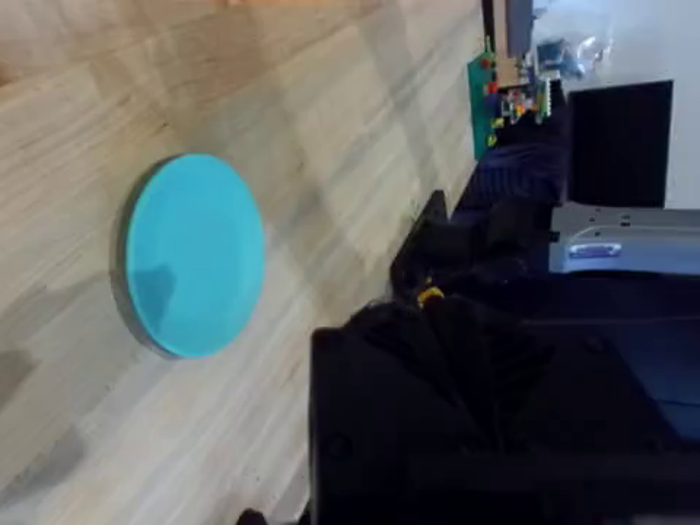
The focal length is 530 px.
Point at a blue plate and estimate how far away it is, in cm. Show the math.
Location: (194, 242)
Opposite edges: (194, 155), (194, 356)
Span in pixels = 356 − 155 = 201 px
Real span ≈ 11.3 cm
Depth = focal length × real span ÷ span in pixels = 530 × 11.3 ÷ 201 = 29.8 cm
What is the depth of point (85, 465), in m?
0.248
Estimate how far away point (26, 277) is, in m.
0.220
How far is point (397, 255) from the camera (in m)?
0.598
